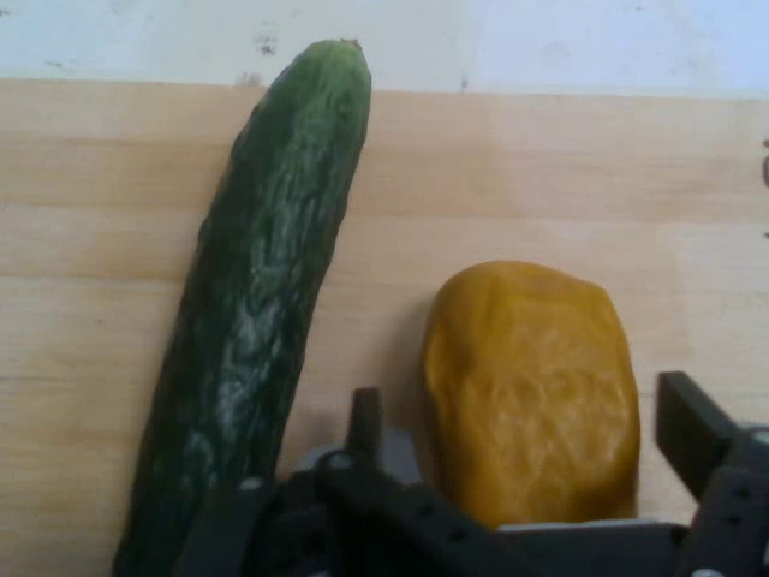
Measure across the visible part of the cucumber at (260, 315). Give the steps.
Actual size ≈ 3.8 cm
Endpoints: (183, 294), (309, 329)
Size in pixels = sqrt((309 - 183)^2 + (329 - 294)^2) = 131 px
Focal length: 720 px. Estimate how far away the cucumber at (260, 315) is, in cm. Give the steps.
Distance = focal length * actual size / size in pixels = 720 * 3.8 / 131 = 20.9 cm
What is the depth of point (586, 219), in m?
0.254
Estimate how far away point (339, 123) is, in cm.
22.4
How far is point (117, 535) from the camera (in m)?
0.224
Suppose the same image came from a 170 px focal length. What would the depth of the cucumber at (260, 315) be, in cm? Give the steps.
Distance = focal length * actual size / size in pixels = 170 * 3.8 / 131 = 4.9 cm
